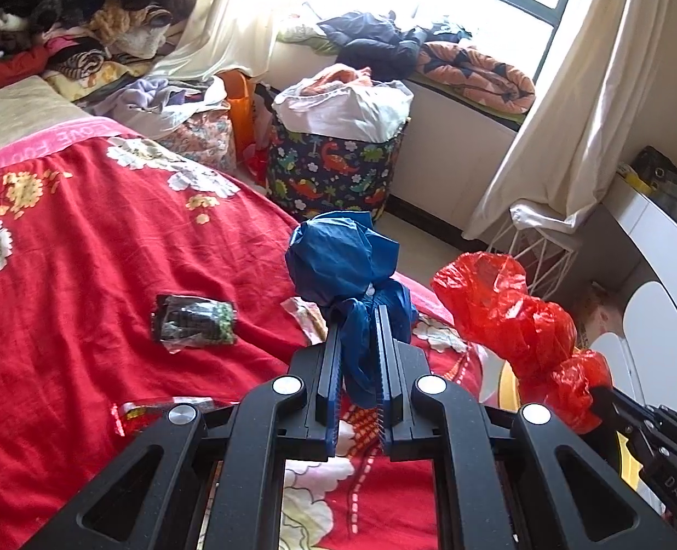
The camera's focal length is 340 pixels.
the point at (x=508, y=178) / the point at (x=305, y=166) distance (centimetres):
80
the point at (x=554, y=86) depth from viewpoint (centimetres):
92
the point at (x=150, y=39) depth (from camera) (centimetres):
110
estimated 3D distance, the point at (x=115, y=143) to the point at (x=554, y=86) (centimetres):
137
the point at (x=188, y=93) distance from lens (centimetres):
113
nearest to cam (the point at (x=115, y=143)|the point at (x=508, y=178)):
point at (x=115, y=143)
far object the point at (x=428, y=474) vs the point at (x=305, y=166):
point at (x=305, y=166)
